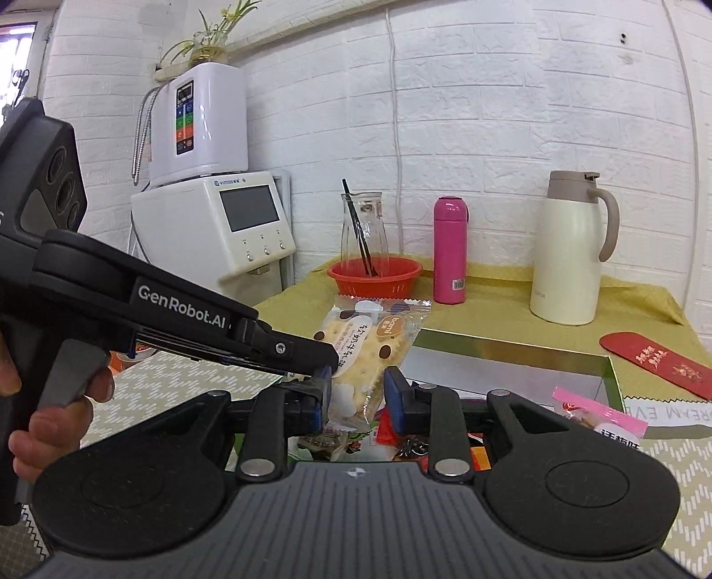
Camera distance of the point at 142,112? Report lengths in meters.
Roughly 0.612 m.
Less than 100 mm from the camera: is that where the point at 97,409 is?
No.
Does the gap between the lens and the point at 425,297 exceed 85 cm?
No.
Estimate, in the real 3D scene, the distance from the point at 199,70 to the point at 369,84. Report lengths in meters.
0.401 m or so.
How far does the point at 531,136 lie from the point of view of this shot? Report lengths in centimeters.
53.2 cm or so.
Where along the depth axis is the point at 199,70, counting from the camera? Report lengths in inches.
It's roughly 22.8 in from the lens.
